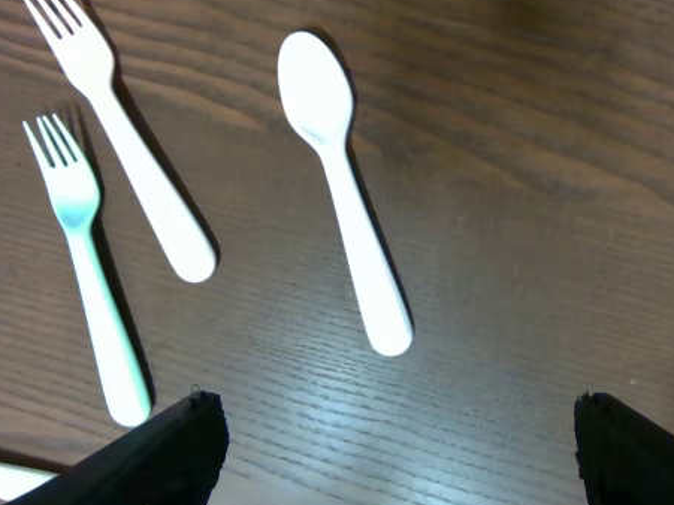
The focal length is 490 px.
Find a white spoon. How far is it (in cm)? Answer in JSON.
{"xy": [313, 82], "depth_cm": 23.0}
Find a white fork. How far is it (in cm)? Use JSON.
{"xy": [73, 38], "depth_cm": 23.7}
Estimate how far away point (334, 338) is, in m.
0.249
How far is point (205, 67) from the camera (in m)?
0.240
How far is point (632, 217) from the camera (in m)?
0.238
